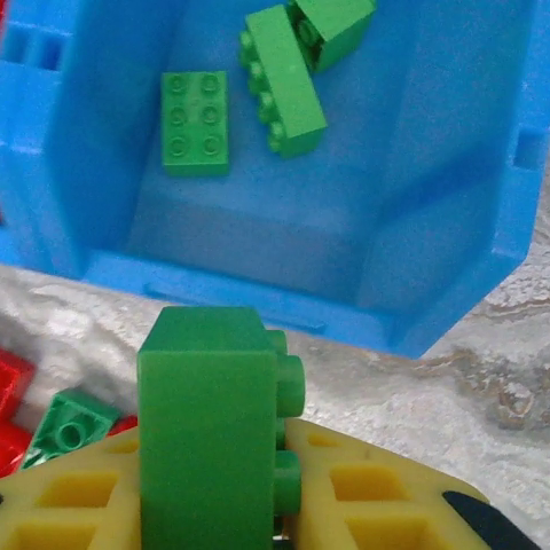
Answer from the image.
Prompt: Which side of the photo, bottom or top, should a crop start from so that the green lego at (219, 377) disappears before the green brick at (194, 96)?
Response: Bottom.

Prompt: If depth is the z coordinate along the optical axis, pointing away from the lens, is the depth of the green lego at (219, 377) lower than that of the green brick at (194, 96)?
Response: Yes.

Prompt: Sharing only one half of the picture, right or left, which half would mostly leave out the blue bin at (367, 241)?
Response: Left.

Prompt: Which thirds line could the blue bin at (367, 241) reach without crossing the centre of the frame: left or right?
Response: Right.

